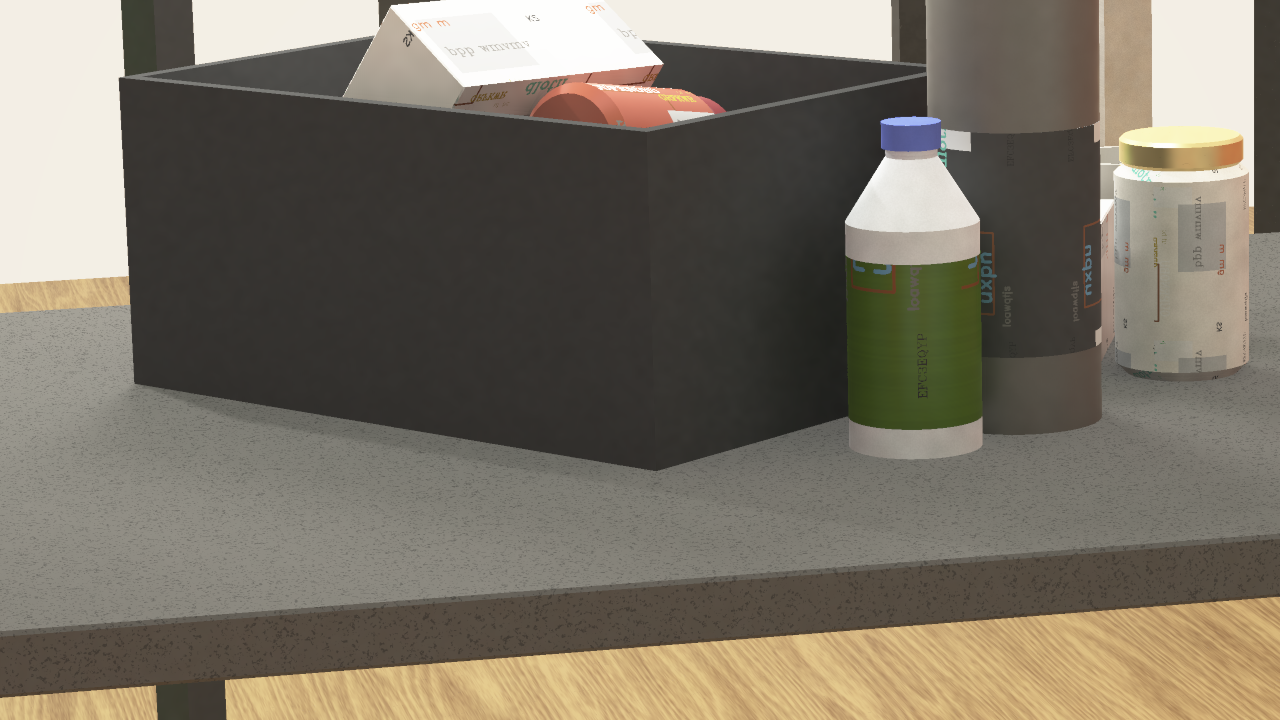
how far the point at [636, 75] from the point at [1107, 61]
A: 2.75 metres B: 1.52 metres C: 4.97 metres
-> A
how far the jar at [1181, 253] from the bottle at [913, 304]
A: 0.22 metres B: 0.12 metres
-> A
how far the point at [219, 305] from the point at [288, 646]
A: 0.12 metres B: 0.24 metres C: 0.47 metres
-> C
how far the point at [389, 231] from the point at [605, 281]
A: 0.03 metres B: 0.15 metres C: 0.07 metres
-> B
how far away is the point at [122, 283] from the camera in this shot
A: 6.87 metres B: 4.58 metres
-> A
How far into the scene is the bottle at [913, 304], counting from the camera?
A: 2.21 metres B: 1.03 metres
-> A
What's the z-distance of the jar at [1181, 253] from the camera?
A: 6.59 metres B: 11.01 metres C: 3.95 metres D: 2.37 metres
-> D
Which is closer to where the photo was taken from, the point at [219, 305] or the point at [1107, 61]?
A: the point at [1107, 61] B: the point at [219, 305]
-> B
